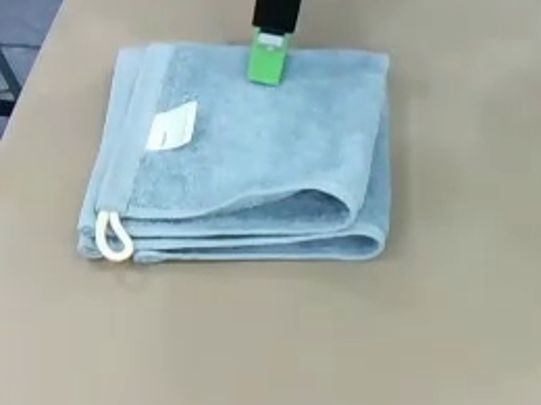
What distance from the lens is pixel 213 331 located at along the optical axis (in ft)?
1.350

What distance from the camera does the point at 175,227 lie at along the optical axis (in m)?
0.445

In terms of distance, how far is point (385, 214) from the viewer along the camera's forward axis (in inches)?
17.61

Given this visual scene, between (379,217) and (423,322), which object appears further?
(379,217)

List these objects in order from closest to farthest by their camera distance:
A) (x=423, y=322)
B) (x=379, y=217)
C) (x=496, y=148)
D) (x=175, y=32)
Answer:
(x=423, y=322) → (x=379, y=217) → (x=496, y=148) → (x=175, y=32)

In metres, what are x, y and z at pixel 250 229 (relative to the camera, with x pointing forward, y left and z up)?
(0.446, 0.012, -0.016)

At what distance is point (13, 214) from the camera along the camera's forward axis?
46.8 centimetres

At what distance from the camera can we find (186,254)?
17.41 inches

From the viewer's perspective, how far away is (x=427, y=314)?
415mm

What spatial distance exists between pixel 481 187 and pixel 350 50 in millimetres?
141

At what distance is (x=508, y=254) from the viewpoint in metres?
0.439

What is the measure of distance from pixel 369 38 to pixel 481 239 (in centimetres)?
19.9

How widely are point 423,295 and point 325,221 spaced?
0.238 ft

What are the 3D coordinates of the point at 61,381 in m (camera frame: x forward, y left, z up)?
(0.395, 0.116, -0.095)

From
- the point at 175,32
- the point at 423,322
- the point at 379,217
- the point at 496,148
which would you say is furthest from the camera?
the point at 175,32

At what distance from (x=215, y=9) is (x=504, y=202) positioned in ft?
0.917

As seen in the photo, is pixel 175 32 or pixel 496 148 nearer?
pixel 496 148

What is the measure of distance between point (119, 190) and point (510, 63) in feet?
0.997

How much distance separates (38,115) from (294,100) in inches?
7.21

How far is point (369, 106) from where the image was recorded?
19.33 inches

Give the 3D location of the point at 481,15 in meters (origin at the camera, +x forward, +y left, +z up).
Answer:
(0.586, -0.168, 0.154)

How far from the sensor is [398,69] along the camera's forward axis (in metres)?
0.543
